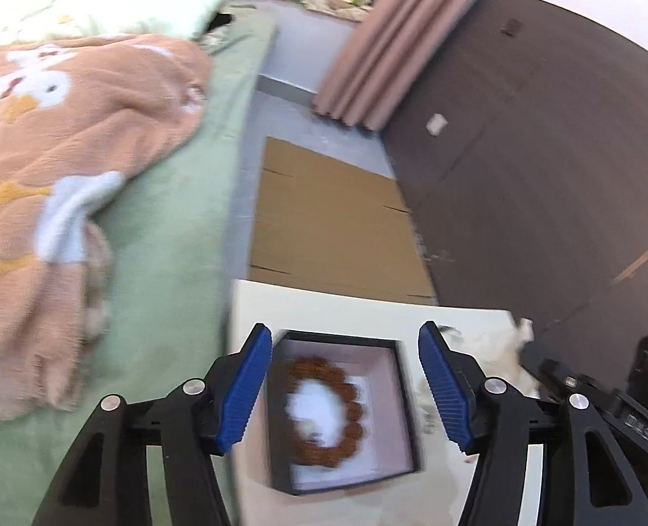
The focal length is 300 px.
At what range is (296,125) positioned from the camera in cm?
142.6

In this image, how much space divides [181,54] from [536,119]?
41.24 inches

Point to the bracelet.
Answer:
[325,416]

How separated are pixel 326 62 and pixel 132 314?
163.0 centimetres

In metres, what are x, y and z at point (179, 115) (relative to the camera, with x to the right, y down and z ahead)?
(-0.209, -0.205, 0.358)

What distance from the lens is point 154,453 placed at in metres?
0.166

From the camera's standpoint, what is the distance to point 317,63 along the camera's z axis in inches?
54.77

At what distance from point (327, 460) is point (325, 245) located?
0.856 meters

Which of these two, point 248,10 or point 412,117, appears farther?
point 412,117

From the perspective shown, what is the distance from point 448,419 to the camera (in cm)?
7.8

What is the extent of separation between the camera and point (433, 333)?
105mm

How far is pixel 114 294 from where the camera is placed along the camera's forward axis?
0.717 feet

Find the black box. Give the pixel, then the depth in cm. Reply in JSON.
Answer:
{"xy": [404, 408], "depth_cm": 22.2}

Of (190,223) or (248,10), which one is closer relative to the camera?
(190,223)

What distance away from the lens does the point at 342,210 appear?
46.24 inches

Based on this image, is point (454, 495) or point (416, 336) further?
point (416, 336)

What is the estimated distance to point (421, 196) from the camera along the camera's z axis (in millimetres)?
1292

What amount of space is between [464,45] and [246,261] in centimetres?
142.9

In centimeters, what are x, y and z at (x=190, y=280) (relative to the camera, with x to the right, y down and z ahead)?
(-12.6, 1.7, 26.6)
